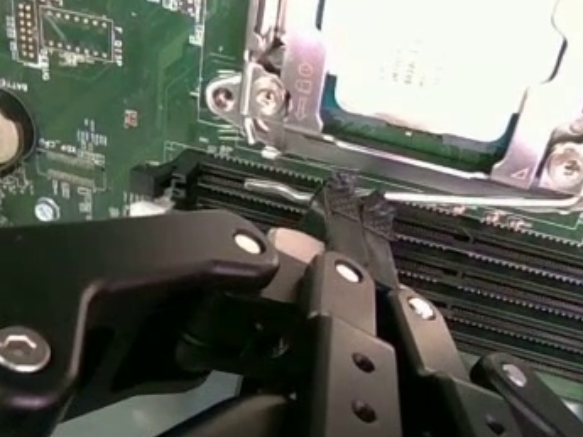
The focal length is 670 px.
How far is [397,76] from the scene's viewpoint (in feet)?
0.48

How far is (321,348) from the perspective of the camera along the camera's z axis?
0.09 metres

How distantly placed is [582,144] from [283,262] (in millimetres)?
73

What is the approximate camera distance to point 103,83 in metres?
0.18

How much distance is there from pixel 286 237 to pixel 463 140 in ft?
0.17

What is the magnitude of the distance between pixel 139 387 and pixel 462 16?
9.5 cm

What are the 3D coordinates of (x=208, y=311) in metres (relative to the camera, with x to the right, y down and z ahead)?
(-0.013, 0.015, 0.107)

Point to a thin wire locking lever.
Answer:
(472, 201)

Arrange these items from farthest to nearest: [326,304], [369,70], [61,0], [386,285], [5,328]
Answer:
[61,0] → [369,70] → [386,285] → [326,304] → [5,328]

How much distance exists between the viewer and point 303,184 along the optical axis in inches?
6.80

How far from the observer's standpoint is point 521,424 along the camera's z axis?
0.11m

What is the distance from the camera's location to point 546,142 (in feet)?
0.48

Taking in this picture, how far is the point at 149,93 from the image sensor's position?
6.86 inches

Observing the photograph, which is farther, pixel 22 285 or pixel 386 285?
pixel 386 285

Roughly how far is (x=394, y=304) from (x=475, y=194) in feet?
0.17

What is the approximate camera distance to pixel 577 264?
6.34 inches

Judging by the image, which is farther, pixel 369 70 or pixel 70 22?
pixel 70 22

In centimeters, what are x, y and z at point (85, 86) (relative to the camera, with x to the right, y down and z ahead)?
(-5.4, -3.4, 17.8)
